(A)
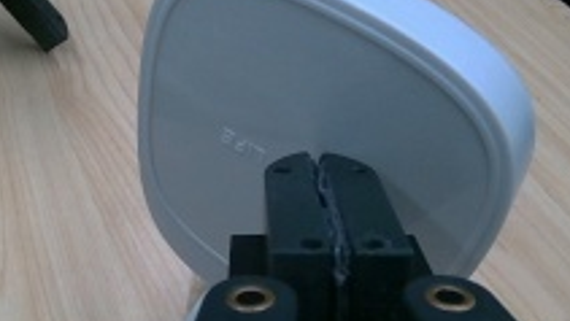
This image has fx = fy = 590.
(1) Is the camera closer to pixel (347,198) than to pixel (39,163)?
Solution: Yep.
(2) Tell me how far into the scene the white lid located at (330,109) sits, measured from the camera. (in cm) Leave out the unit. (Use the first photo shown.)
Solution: 10.0
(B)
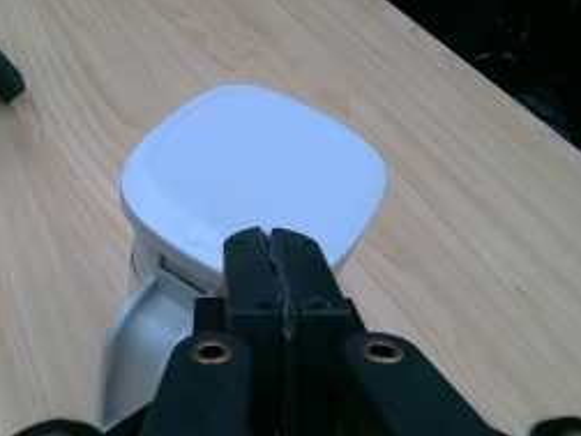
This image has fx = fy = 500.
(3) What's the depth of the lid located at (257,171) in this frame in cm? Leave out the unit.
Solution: 16.1
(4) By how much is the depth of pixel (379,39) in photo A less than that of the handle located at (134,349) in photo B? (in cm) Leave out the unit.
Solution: 6.2
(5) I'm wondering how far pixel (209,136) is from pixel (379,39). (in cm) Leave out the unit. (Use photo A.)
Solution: 5.6
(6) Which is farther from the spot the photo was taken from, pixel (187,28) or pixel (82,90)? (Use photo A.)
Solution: pixel (82,90)
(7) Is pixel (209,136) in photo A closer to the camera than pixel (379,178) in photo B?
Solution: Yep.
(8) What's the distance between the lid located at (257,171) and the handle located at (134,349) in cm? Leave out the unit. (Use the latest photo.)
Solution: 6.8
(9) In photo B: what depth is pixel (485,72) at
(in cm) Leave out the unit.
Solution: 181.5
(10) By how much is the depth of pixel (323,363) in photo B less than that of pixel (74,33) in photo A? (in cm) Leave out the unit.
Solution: 27.4
